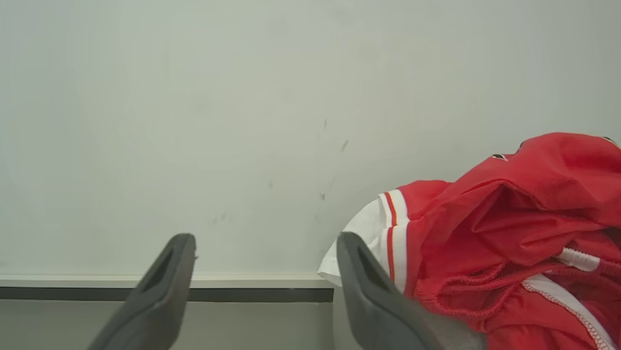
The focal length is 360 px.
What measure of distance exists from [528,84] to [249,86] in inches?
15.85

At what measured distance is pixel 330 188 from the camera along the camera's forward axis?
60.9 cm

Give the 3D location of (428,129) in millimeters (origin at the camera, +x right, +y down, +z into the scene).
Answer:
(180, -67, 574)

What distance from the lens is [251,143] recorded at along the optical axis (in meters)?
0.573

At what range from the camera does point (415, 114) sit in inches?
22.22

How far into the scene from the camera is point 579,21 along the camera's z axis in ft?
1.692

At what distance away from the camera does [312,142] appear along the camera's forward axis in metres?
0.576

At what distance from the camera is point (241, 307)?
69.7 centimetres

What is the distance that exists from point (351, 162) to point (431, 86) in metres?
0.157

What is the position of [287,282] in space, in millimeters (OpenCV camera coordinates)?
(-45, 212, 679)

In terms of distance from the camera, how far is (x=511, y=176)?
21.5 centimetres

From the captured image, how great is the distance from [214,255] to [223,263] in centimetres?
2.4

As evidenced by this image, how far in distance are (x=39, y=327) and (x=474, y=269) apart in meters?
0.807

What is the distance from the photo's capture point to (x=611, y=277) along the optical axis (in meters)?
0.236

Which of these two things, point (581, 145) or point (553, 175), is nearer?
point (553, 175)

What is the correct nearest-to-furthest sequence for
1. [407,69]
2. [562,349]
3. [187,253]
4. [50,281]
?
[187,253], [562,349], [407,69], [50,281]

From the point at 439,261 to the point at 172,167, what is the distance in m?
0.469

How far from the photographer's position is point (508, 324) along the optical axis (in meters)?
0.235

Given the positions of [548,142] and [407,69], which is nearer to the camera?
[548,142]

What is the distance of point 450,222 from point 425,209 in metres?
0.020

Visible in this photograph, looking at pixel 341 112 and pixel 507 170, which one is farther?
pixel 341 112

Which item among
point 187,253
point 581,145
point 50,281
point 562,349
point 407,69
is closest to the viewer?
point 187,253

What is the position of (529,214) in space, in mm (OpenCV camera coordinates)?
(141, 25, 234)
